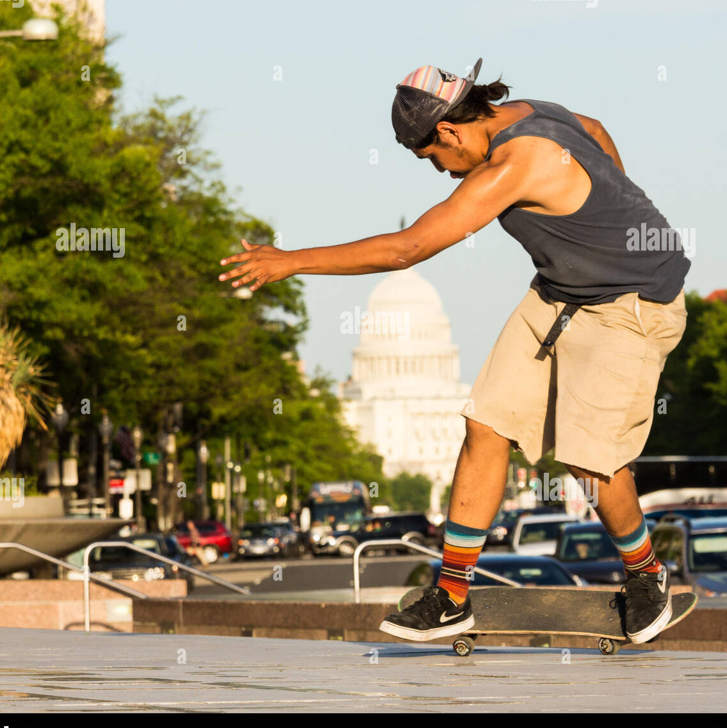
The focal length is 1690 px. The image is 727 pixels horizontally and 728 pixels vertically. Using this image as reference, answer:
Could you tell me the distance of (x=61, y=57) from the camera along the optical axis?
35.3m

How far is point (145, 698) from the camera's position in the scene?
4.28 m

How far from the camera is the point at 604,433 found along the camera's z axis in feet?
19.0

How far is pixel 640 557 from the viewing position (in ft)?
20.1

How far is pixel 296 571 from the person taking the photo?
45.4 meters

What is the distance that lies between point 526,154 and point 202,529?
2137 inches

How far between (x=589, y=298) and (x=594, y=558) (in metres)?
17.3

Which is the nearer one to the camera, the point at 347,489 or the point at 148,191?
the point at 148,191

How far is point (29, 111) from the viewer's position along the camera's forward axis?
32547 mm

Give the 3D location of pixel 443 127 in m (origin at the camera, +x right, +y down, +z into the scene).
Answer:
(0.28, -0.81, 5.82)

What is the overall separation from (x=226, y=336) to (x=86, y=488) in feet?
34.5

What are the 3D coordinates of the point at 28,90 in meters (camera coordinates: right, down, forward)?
(-6.52, -5.33, 32.95)

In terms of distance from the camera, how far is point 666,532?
60.0 ft

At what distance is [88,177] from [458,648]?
27.3 metres

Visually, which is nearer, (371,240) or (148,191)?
(371,240)

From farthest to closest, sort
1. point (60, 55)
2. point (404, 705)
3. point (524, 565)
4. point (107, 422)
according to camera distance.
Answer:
1. point (107, 422)
2. point (60, 55)
3. point (524, 565)
4. point (404, 705)

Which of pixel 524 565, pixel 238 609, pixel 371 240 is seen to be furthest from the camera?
pixel 524 565

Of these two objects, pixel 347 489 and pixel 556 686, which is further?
pixel 347 489

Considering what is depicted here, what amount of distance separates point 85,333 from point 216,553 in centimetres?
2093

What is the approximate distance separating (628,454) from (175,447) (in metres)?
50.9

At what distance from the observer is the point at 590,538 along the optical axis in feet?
76.5

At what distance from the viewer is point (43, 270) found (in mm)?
32750

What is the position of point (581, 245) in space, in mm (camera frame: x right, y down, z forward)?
(739, -403, 5735)
